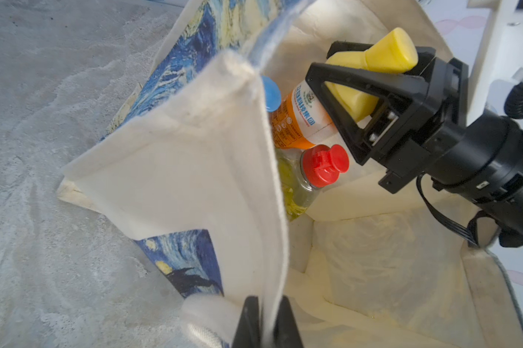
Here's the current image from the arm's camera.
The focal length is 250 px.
- Determine whether the red cap seen at <325, 160> is wider than 60 millimeters.
(A) Yes
(B) No
- (B)
- quick check: the red cap seen at <325, 160> or the yellow-capped orange dish soap bottle seen at <303, 127> closer to cam?
(A) the red cap
(B) the yellow-capped orange dish soap bottle
- (A)
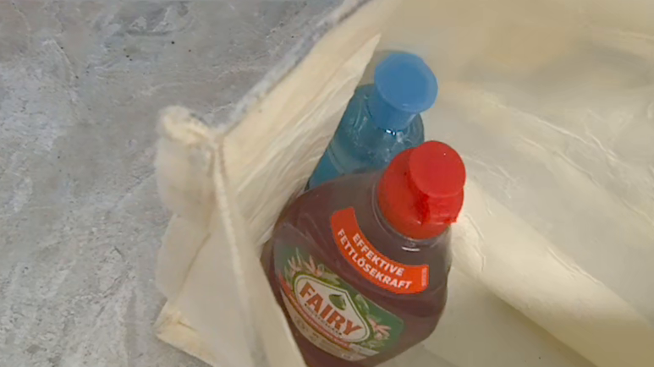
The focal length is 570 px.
- quick check: the red cap seen at <423, 179> or the dark red-capped dish soap bottle seen at <355, 253> closer to cam?
(A) the dark red-capped dish soap bottle
(B) the red cap
- (B)
